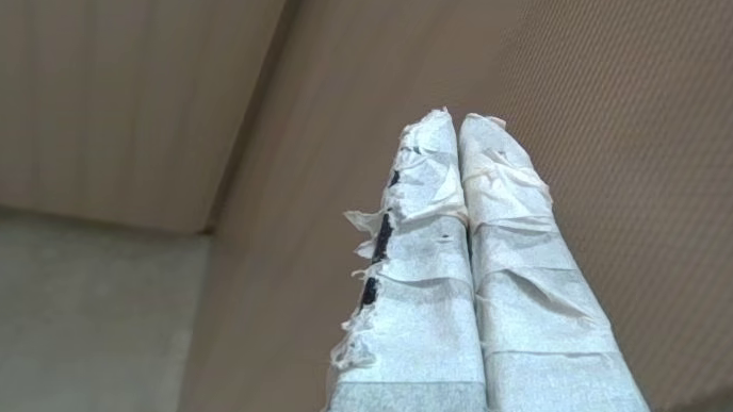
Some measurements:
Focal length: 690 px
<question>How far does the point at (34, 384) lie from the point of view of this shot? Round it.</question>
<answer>The depth is 80 cm.</answer>
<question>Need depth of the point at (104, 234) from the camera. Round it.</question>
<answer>Close to 91 cm.</answer>
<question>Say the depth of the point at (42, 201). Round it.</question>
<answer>That's 83 cm.</answer>
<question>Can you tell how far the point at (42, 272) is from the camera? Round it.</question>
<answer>Approximately 86 cm.</answer>
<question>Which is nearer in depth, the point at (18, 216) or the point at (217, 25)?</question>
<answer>It looks like the point at (217, 25) is nearer.</answer>
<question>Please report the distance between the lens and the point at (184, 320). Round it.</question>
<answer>About 89 cm.</answer>
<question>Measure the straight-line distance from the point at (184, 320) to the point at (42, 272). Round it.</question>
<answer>The distance is about 18 cm.</answer>
